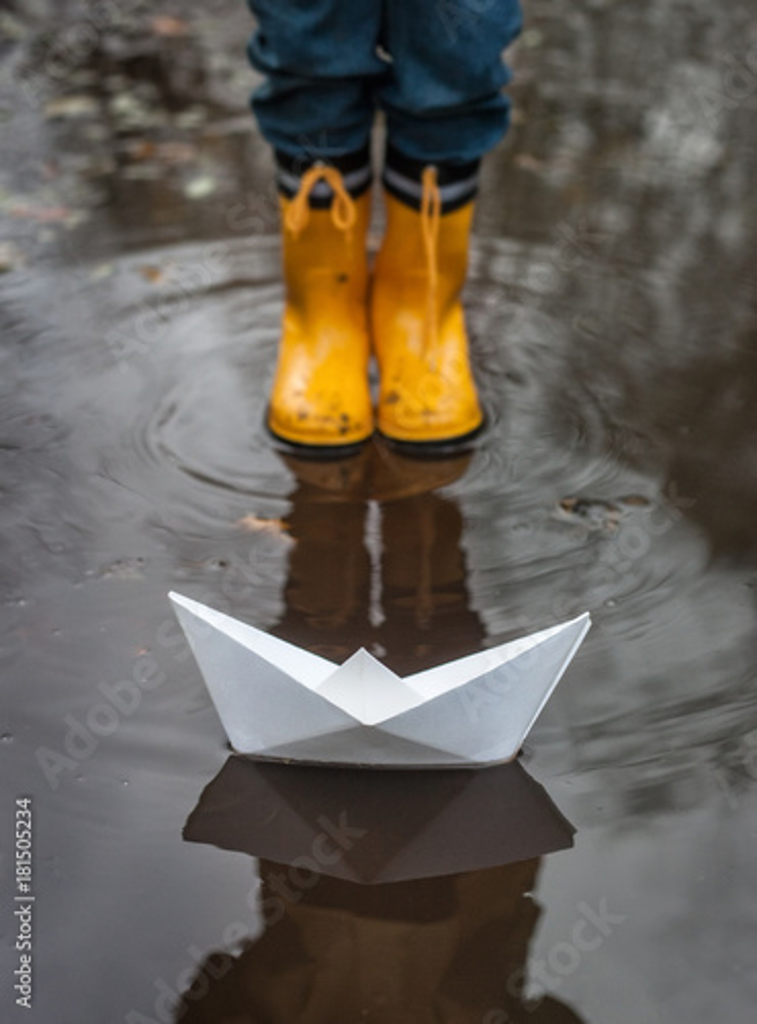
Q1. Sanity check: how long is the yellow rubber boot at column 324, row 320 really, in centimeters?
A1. 19.6 cm

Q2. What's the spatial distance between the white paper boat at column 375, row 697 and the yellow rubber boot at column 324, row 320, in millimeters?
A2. 401 mm

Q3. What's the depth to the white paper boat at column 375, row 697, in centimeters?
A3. 113.5 cm

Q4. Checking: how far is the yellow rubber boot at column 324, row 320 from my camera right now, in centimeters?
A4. 145.6 cm

